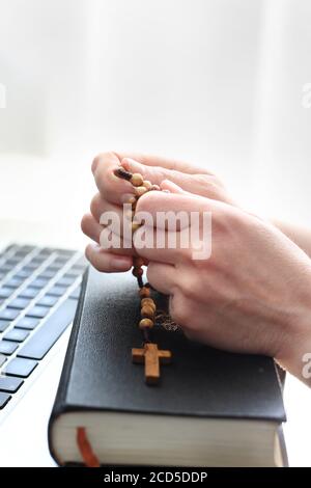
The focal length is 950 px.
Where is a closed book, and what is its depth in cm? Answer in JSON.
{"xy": [163, 411], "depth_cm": 55.5}
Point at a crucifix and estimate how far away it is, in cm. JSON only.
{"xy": [151, 360], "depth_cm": 59.5}
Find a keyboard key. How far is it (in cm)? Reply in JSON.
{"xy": [49, 331], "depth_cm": 74.8}
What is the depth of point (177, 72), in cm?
95.1
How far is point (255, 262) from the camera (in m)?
0.630
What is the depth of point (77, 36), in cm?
94.8
